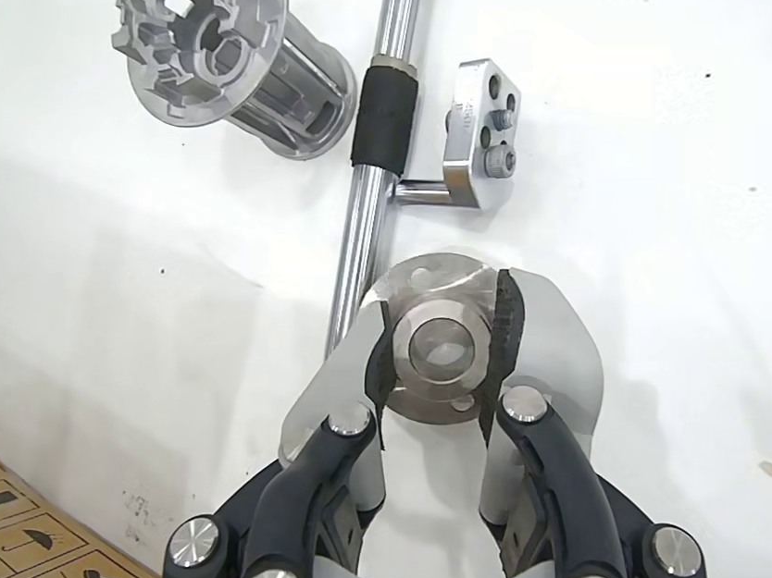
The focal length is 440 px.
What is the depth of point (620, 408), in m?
0.140
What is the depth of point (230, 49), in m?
0.125
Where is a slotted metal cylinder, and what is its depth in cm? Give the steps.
Location: (237, 56)
Edge pixels: (145, 106), (290, 12)
Size in the image = √((290 - 145)² + (106 - 12)²) = 173 px
True size ≈ 5.0 cm
Depth = focal length · true size / size in the image = 440 · 5.0 / 173 = 12.7 cm
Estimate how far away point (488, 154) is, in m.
0.138
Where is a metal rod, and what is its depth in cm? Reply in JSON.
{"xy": [372, 185], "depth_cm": 15.1}
